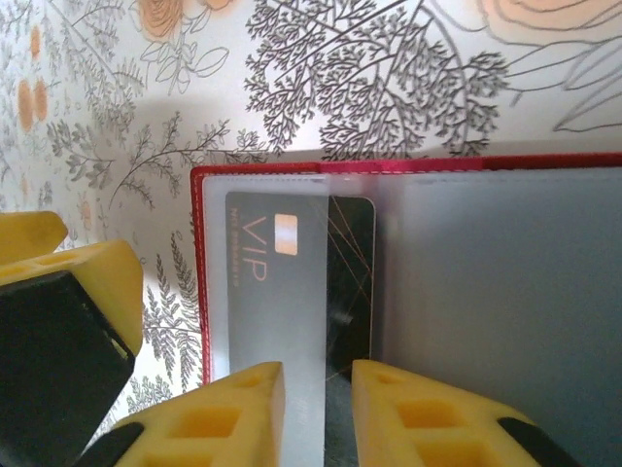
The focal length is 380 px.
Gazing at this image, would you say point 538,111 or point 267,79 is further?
point 267,79

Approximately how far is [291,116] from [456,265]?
0.064 m

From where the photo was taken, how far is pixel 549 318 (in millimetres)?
74

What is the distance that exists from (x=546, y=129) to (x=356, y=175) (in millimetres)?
43

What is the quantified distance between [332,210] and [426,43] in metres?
0.046

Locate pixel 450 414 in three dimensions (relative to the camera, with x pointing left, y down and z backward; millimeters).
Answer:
(-25, 33, -69)

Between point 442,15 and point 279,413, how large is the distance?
0.316ft

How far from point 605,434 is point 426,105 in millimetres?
74

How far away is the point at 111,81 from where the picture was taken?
191mm

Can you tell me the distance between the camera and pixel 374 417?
0.067m

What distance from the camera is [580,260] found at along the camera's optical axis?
0.229 ft

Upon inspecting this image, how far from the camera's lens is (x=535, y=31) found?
0.071 m

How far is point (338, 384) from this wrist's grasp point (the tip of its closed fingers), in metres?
0.018

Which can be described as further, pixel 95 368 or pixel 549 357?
pixel 95 368

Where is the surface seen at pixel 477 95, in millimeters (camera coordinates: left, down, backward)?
(-34, -29, -79)

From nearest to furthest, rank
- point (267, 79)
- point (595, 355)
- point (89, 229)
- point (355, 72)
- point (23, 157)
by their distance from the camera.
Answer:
point (595, 355)
point (355, 72)
point (267, 79)
point (89, 229)
point (23, 157)

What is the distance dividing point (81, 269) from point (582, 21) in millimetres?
125

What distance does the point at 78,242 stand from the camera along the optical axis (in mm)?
246

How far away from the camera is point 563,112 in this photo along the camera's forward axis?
7.0 centimetres

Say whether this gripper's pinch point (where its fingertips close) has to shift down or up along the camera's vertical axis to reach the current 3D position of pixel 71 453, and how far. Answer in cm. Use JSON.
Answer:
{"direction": "down", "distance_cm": 2.3}

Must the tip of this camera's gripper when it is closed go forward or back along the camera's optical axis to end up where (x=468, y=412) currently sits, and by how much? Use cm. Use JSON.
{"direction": "back", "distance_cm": 2.8}

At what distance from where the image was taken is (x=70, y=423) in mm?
99

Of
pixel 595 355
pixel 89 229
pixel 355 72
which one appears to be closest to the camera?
pixel 595 355

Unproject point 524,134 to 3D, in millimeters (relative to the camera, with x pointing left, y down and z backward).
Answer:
(-41, -19, -74)

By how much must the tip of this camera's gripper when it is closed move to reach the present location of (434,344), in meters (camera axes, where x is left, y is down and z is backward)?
(-0.027, -0.009, 0.004)

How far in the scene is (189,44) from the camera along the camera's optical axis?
144 millimetres

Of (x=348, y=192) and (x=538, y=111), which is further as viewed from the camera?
(x=348, y=192)
